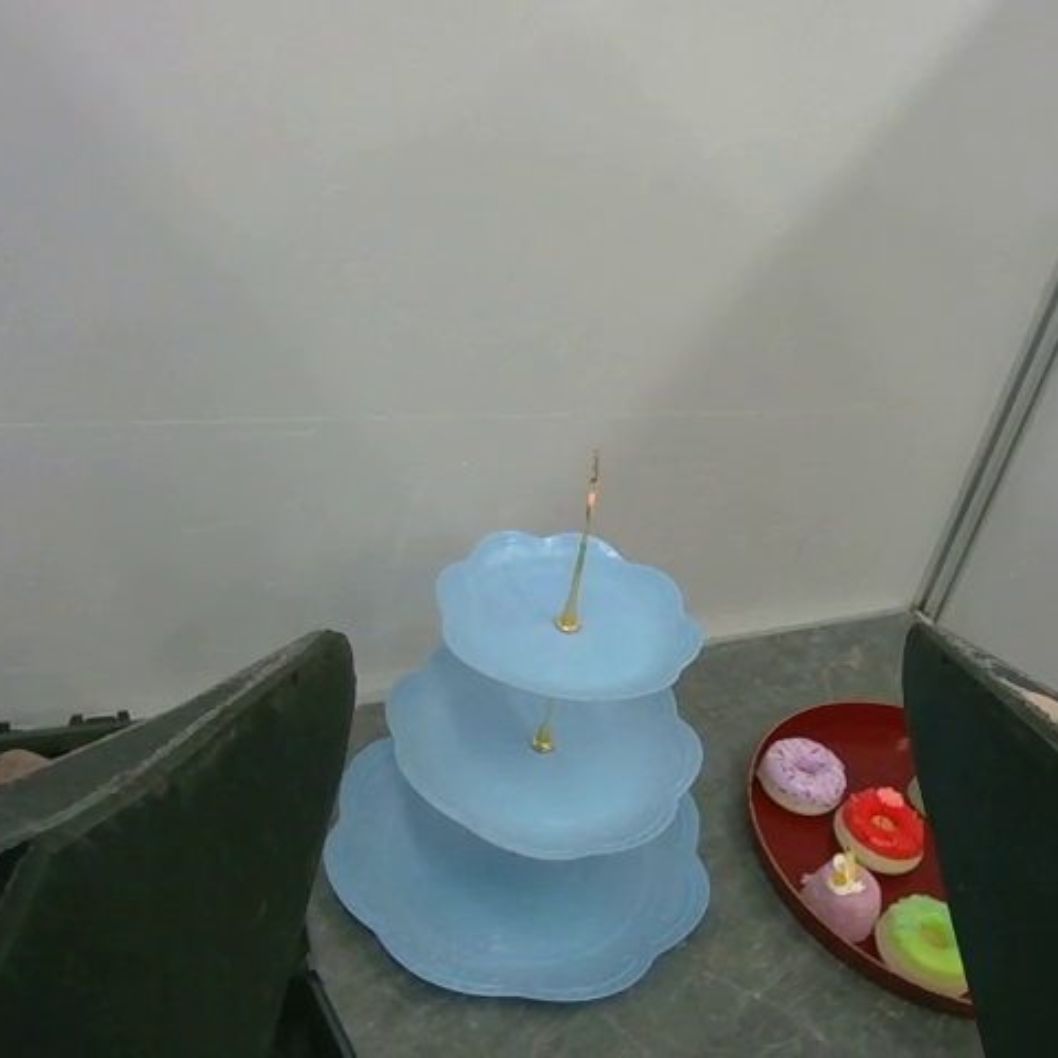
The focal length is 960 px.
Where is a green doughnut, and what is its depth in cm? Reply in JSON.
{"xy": [915, 942], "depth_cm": 63.2}
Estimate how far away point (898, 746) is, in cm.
85.2
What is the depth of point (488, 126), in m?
0.609
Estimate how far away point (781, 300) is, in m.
0.792
